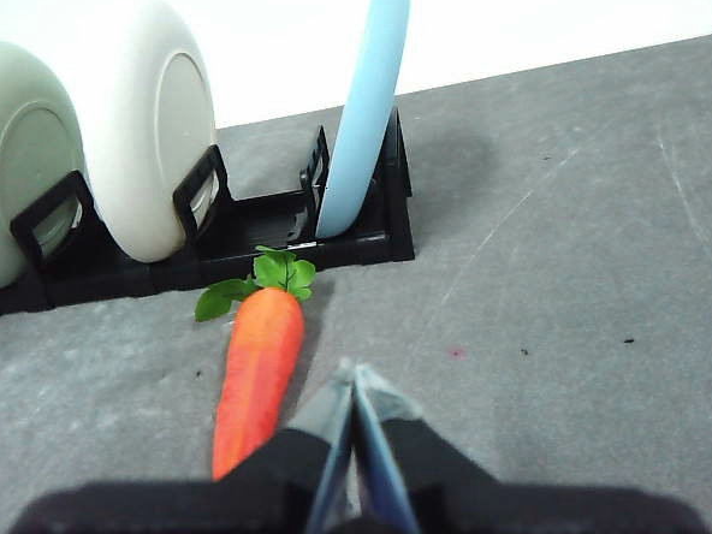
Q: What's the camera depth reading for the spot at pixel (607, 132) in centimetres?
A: About 50.4 cm
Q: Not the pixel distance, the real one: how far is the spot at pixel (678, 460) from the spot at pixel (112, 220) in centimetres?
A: About 34.7 cm
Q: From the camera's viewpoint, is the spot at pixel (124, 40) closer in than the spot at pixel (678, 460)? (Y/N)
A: N
